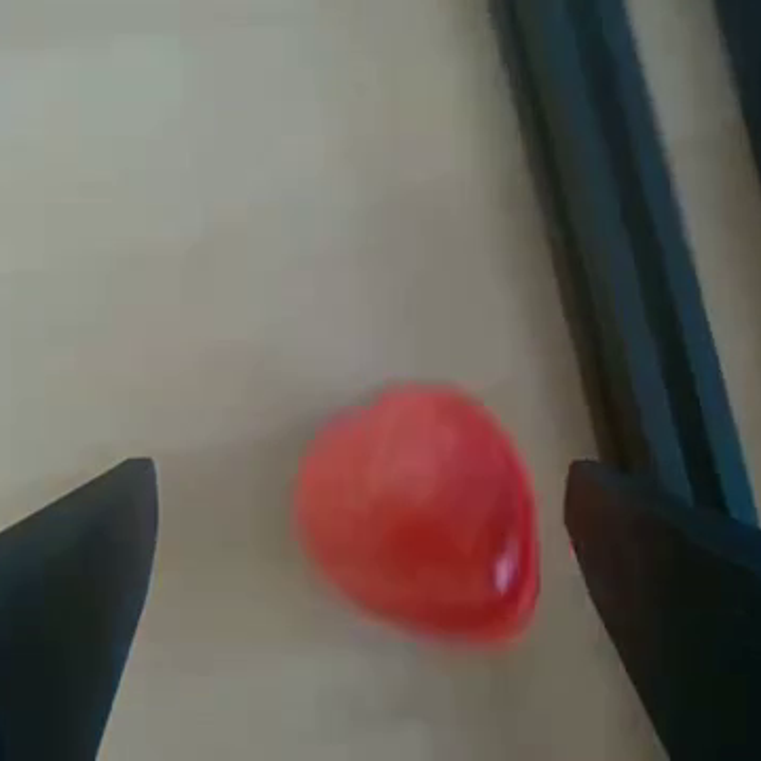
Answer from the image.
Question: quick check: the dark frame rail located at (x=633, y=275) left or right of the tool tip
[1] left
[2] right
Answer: 2

